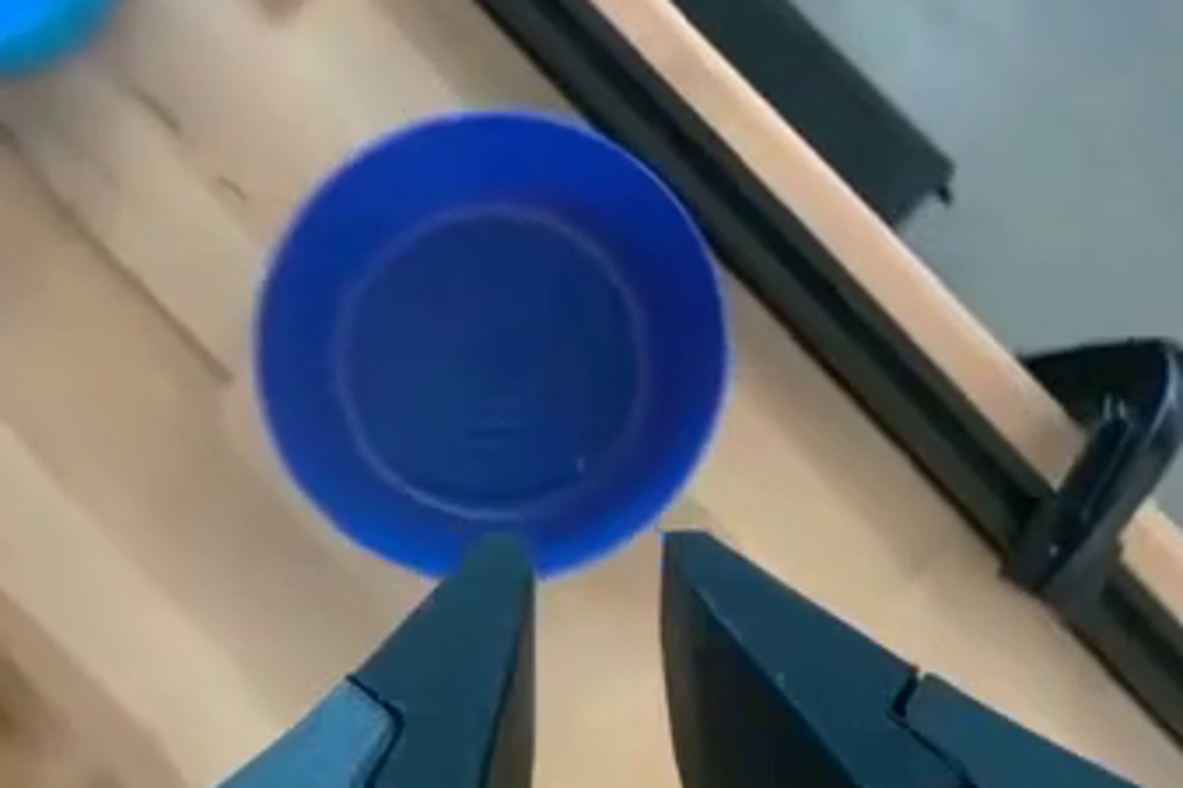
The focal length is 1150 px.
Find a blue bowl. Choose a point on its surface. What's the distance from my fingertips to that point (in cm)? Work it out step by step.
Where the fingertips would meet: at (627, 597), depth ≈ 10.9 cm
Blue bowl: at (491, 351), depth ≈ 33.2 cm
Forward = object depth - fingertip depth = 33.2 - 10.9 = 22.3 cm
Right of the fingertips ≈ -1.8 cm
Down from the fingertips ≈ -3.3 cm
Total distance = sqrt(forward^2 + right^2 + down^2) = sqrt(22.3^2 + (-1.8)^2 + (-3.3)^2) = 22.6 cm
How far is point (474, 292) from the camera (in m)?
0.33
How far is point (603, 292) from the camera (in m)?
0.33
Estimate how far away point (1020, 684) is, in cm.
32.5
